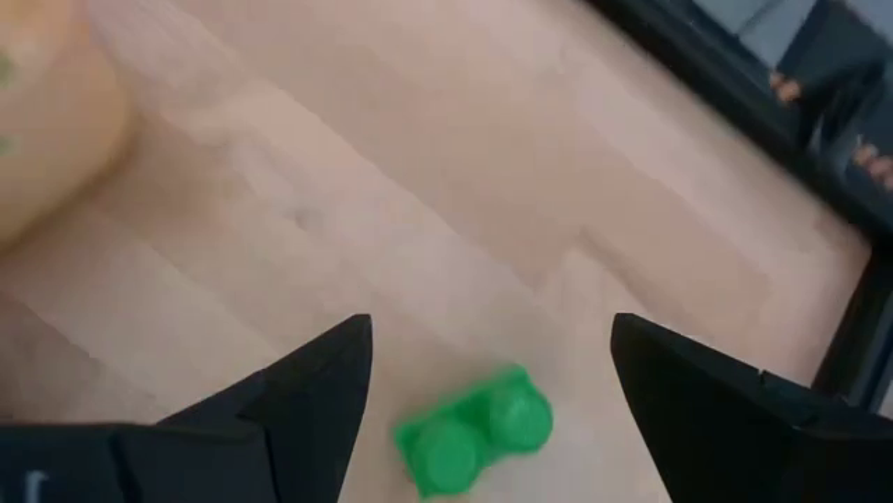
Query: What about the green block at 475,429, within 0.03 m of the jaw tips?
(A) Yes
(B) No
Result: B
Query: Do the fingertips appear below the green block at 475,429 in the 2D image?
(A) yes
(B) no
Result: B
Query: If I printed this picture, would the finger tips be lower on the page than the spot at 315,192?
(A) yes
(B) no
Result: A
